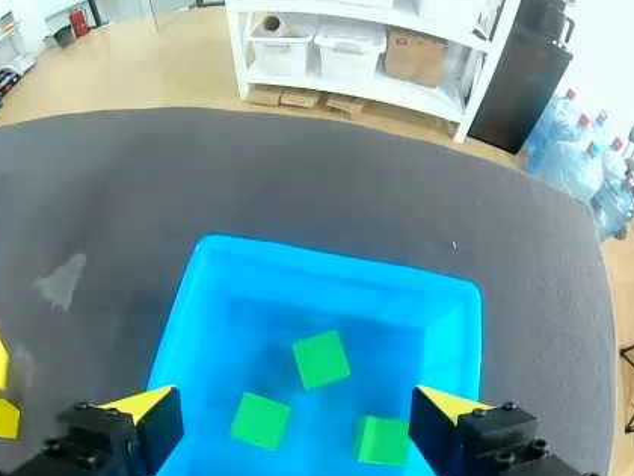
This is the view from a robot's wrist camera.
### Give me the width of the green cube at (322, 361), please. Give it in cm.
Approximately 2.9 centimeters.

### Camera-to-green cube at (322, 361) range, in cm?
Approximately 18.6 centimeters.

